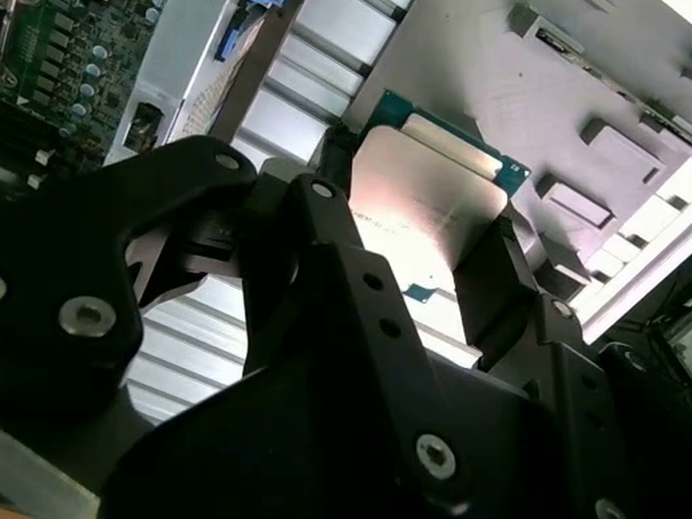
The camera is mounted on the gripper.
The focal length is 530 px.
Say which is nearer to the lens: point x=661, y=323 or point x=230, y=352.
Point x=230, y=352 is nearer the lens.
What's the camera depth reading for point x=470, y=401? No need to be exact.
8 centimeters from the camera.
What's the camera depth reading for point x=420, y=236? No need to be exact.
15 centimeters from the camera.
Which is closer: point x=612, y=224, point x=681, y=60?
Closer: point x=681, y=60
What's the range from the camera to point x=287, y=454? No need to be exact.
Estimated at 7 centimeters.
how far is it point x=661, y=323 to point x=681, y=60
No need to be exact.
About 118 centimeters, straight-line.
